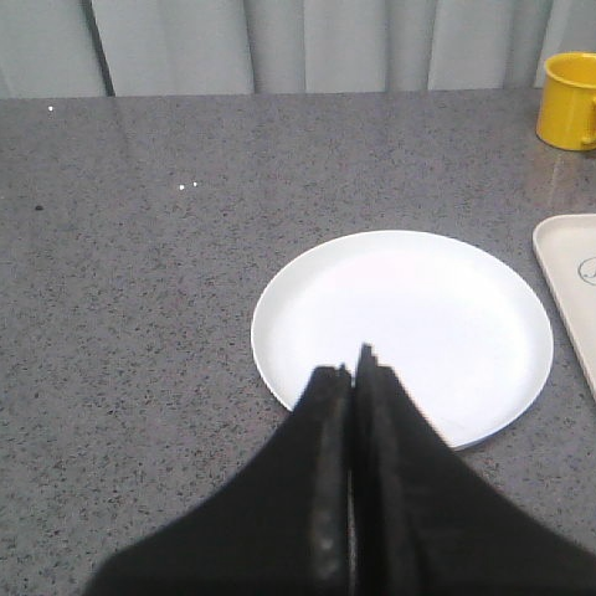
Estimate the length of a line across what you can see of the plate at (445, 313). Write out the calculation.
Physical size ≈ 18.5 cm
Edge pixels: (260, 296), (550, 366)
Size in pixels = √((550 - 260)² + (366 - 296)²) = 298 px
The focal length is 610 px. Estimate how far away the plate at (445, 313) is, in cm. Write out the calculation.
Distance = focal length · physical size / size in pixels = 610 · 18.5 / 298 = 37.9 cm
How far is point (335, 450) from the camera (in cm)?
8.6
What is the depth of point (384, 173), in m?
0.551
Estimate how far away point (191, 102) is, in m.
0.662
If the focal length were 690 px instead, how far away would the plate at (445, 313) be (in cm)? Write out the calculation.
Distance = focal length · physical size / size in pixels = 690 · 18.5 / 298 = 42.8 cm
